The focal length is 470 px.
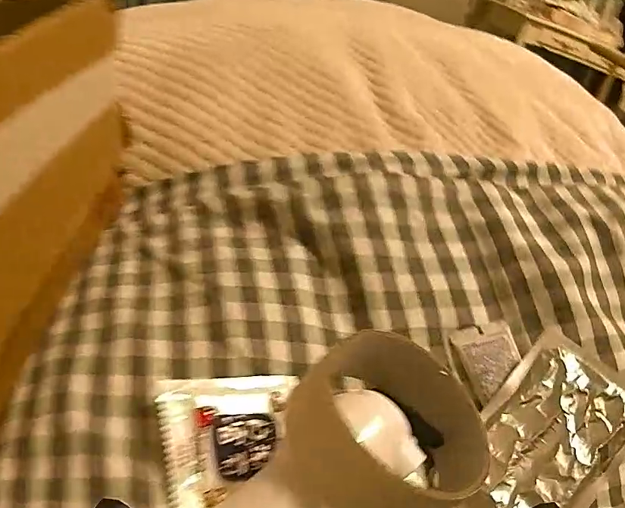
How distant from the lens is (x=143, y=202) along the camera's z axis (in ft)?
0.959

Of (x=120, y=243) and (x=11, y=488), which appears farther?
(x=120, y=243)

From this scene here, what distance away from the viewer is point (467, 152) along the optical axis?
336 millimetres

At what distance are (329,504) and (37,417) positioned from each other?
13.9cm

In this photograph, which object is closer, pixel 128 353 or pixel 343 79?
pixel 128 353

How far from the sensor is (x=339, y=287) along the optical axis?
9.47 inches

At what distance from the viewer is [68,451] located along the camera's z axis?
16.7cm

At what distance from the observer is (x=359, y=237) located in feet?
0.839

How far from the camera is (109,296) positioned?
233 mm

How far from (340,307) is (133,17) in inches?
16.19

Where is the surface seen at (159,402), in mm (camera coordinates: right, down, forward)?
(-67, 62, 188)

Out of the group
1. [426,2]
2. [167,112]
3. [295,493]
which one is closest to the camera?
[295,493]

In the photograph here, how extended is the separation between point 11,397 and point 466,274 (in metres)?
0.246

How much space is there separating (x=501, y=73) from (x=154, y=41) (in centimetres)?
34.2

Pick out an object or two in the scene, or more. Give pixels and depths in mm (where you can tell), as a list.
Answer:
- cream blanket [331, 73]: 356 mm
- foil tray [566, 430]
- checked cloth [422, 248]: 256 mm
- printed packet [225, 445]: 177 mm
- wide tape roll [384, 430]

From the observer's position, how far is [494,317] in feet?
0.783

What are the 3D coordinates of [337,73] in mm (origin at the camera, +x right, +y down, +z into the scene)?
(18, -147, 357)

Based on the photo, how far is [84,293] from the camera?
0.771ft
